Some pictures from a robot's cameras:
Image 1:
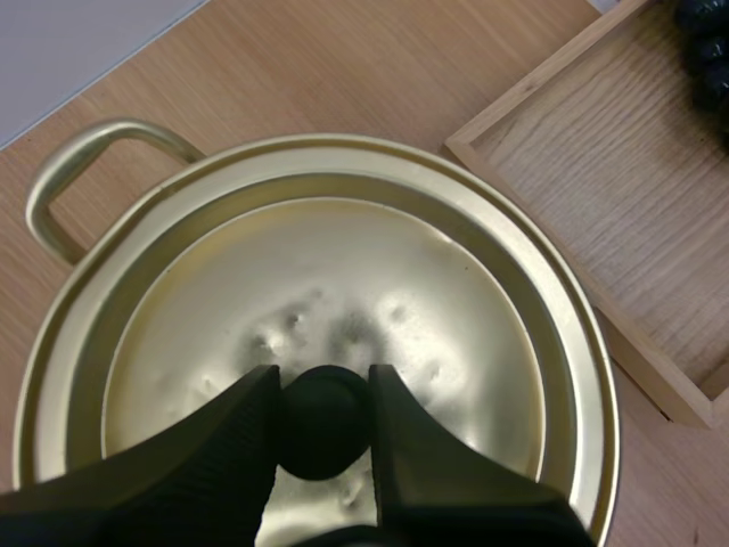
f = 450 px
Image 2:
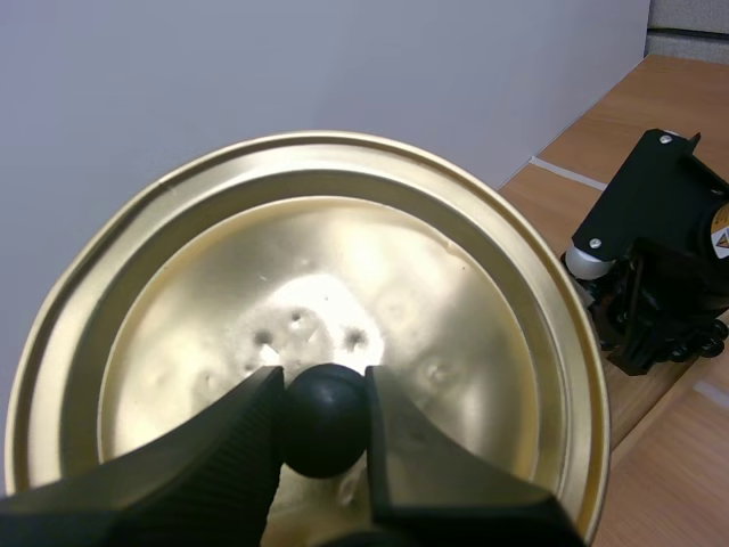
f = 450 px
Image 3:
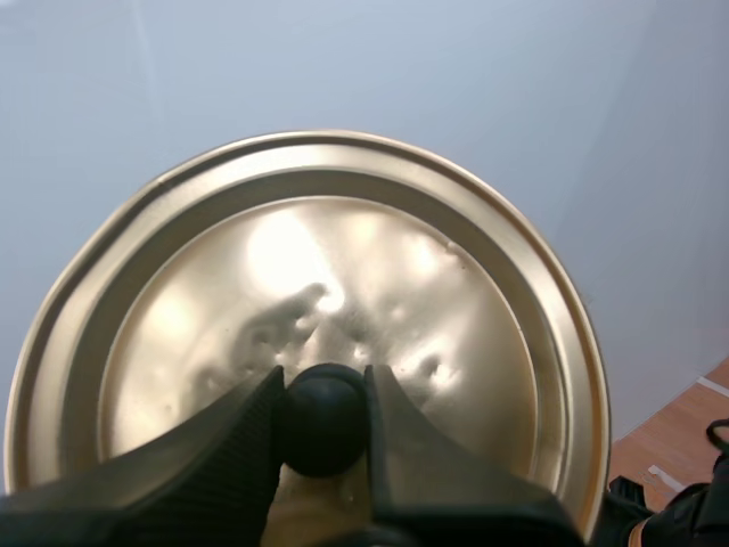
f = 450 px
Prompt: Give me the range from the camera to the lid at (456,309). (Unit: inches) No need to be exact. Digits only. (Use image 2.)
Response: 6

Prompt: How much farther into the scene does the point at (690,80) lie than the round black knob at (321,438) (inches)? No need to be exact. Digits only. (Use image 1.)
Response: 4

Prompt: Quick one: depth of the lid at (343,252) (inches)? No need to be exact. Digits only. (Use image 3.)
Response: 6

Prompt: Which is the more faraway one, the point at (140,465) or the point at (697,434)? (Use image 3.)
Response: point at (697,434)

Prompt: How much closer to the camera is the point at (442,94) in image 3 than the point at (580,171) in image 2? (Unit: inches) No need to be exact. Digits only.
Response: 5

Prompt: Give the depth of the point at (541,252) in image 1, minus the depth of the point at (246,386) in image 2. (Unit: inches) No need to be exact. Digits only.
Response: 1

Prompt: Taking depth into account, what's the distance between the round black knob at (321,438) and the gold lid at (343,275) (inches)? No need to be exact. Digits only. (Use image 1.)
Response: 2

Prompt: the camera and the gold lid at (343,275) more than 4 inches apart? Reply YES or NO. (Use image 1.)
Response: YES.

